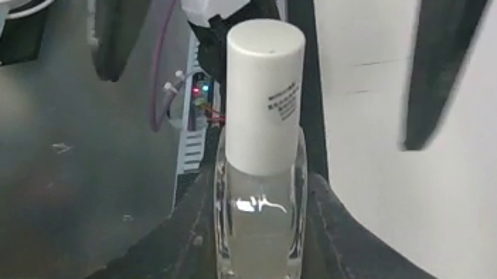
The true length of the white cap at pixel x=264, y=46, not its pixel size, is 0.03 m.
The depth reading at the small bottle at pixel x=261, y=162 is 0.12 m.
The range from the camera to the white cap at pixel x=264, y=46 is 0.11 m.
